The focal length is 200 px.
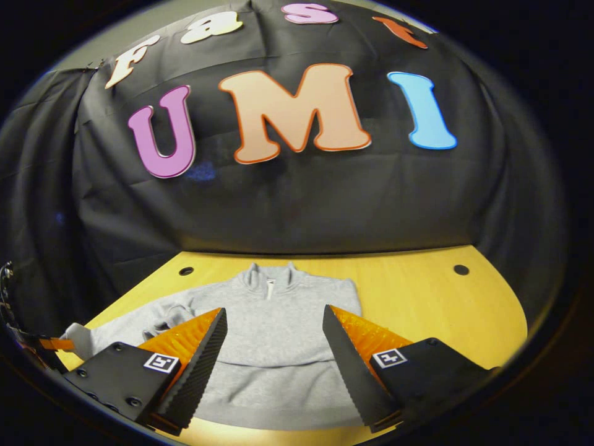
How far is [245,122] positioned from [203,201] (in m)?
0.288

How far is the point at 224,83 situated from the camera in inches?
14.69

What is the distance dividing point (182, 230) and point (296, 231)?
1.251ft

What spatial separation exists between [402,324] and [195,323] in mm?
348

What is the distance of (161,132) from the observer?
16.79 inches

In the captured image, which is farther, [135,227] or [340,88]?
[135,227]

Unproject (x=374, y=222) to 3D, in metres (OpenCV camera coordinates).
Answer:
(0.221, -0.004, 0.533)

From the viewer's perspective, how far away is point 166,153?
1.531 feet

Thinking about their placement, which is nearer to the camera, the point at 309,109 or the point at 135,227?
the point at 309,109

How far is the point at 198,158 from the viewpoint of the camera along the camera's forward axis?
484 millimetres

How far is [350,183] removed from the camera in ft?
1.694

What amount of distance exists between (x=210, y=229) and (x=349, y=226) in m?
0.424

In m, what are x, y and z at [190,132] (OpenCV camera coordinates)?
(-0.283, -0.288, 0.437)

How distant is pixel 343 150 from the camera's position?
1.584ft

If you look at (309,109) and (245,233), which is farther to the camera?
(245,233)

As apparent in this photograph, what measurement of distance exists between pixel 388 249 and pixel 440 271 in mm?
187

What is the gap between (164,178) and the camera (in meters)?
0.506

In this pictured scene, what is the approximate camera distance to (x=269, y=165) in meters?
0.500

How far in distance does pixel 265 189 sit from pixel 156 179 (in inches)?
14.31

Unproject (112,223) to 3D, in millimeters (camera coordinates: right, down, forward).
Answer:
(-725, -2, 534)

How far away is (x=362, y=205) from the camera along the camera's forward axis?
20.68 inches
